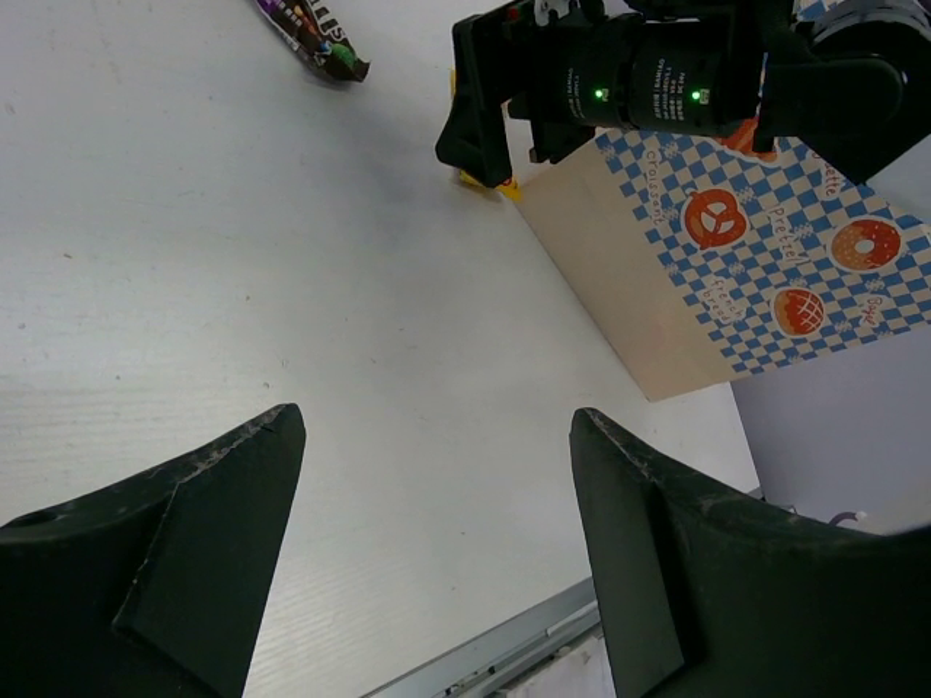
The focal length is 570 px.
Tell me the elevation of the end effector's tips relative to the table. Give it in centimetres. 20.9
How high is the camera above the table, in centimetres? 32.3
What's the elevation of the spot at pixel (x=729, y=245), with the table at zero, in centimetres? 16.0
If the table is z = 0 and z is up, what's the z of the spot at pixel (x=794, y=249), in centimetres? 20.1
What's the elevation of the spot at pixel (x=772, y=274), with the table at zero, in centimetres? 17.7
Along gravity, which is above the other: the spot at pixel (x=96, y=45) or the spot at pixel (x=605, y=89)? spot at pixel (x=605, y=89)
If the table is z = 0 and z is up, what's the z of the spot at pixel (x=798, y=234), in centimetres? 20.9
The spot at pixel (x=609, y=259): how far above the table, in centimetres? 5.9
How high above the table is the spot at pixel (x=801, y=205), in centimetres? 22.1
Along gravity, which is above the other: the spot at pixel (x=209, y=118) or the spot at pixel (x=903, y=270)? spot at pixel (x=903, y=270)
